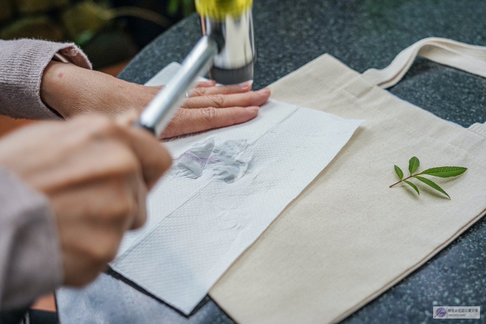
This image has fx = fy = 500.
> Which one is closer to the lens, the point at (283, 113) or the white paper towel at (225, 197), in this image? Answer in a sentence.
The nearer to the camera, of the point at (283, 113) and the white paper towel at (225, 197), is the white paper towel at (225, 197).
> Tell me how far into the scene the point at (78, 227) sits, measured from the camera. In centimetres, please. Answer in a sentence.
The photo places the point at (78, 227) at a depth of 29.2 cm.
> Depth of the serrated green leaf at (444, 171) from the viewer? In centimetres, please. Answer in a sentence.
Looking through the camera, the serrated green leaf at (444, 171) is about 43.3 cm away.
